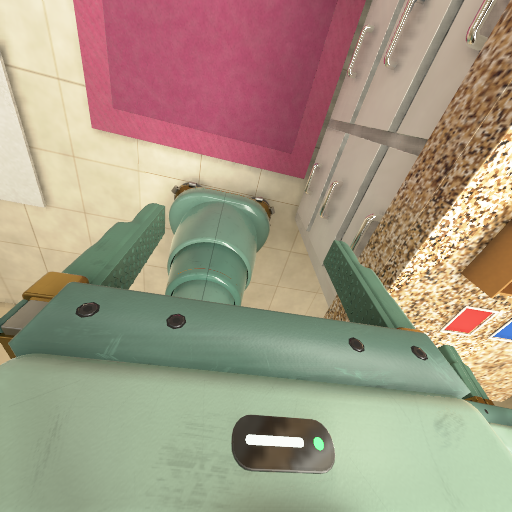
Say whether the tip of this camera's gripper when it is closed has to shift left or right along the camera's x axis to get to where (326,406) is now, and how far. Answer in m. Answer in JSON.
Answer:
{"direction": "right", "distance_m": 0.018}

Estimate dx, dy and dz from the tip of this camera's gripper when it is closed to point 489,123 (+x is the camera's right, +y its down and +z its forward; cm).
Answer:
(29.8, -15.4, 13.4)

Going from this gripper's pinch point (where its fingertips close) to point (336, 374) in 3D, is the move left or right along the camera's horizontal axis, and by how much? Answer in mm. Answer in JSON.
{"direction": "right", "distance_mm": 23}

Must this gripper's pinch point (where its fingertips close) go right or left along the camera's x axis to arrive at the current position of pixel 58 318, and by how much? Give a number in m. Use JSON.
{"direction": "left", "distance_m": 0.041}

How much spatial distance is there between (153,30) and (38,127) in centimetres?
68.0

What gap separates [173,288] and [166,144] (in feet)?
2.408

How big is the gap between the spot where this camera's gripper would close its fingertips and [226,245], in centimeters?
62.7

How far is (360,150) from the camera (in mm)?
676

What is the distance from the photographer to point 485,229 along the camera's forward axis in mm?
338

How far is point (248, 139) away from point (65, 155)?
884mm

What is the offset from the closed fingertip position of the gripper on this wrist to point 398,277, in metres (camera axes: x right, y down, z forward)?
(0.247, 0.050, 0.235)

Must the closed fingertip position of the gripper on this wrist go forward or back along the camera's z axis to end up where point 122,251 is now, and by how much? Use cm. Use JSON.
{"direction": "back", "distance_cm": 5.7}

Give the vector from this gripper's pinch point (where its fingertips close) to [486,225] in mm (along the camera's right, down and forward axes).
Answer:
(343, -32, 182)

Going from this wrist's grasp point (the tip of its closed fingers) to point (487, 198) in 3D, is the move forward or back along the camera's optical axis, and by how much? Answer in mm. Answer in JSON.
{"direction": "forward", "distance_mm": 159}

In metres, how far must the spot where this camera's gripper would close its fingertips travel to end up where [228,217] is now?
0.742

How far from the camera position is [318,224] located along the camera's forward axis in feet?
2.911

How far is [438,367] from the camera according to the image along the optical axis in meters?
0.065

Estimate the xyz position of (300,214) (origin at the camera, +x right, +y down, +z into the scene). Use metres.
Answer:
(0.223, -0.208, 1.134)

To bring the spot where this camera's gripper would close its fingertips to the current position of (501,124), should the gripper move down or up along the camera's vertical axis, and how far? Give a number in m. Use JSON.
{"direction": "up", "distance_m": 0.145}

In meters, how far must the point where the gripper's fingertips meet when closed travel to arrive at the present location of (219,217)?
0.726
